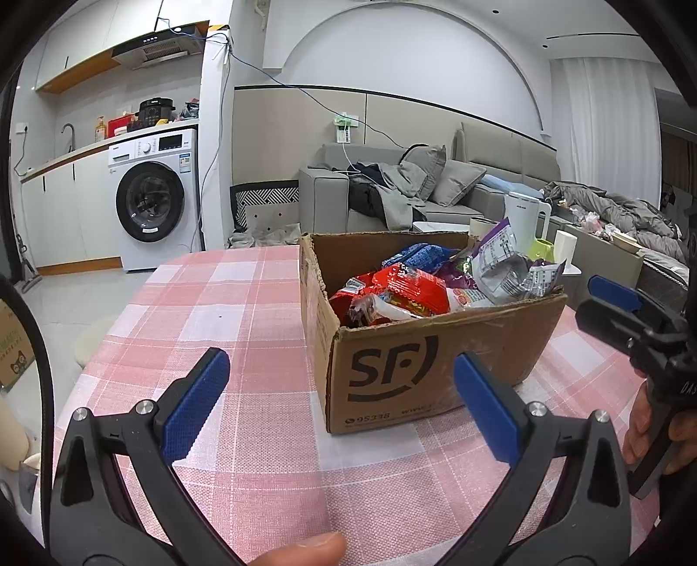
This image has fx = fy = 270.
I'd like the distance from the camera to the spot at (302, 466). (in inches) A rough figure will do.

7

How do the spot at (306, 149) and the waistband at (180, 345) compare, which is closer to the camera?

Not found

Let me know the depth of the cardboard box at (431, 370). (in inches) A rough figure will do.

8

